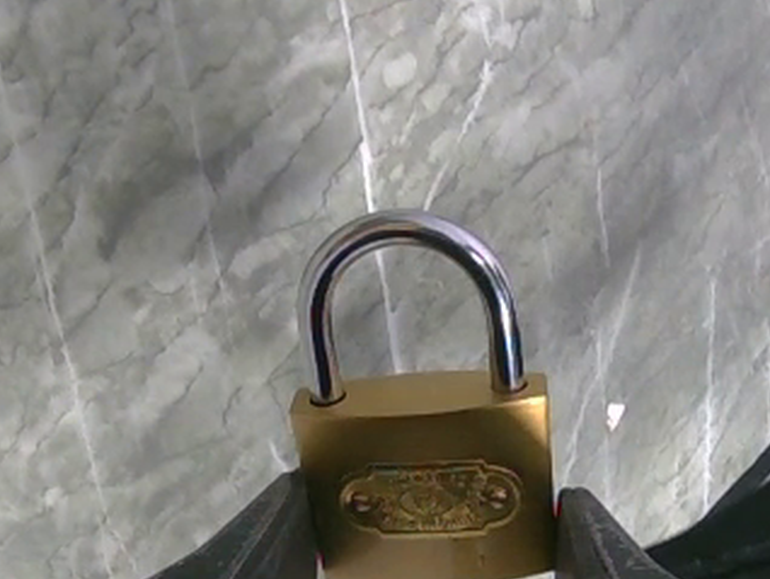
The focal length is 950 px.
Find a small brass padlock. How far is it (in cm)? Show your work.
Location: (427, 471)
Endpoints: (293, 406), (544, 392)
Size in pixels = sqrt((544 - 293)^2 + (406 - 392)^2) = 251 px
Actual size: about 3.6 cm
Depth = focal length * actual size / size in pixels = 950 * 3.6 / 251 = 13.6 cm
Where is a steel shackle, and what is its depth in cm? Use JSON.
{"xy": [383, 228], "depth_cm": 12.4}
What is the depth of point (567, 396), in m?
0.291
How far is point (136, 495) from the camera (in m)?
0.213
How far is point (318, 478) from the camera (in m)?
0.136
